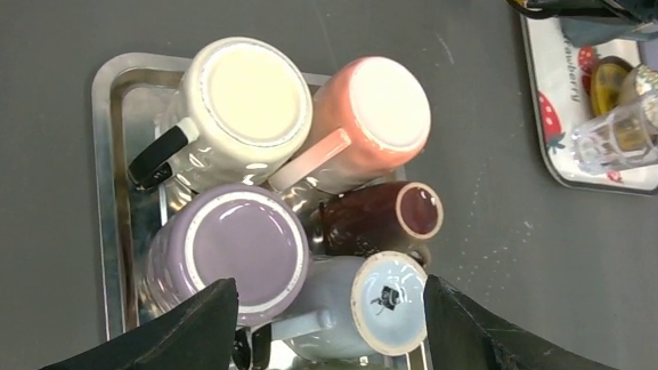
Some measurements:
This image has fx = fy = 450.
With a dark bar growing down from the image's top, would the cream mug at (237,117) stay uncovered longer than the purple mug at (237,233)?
no
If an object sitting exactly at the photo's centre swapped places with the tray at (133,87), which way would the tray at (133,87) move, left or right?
right
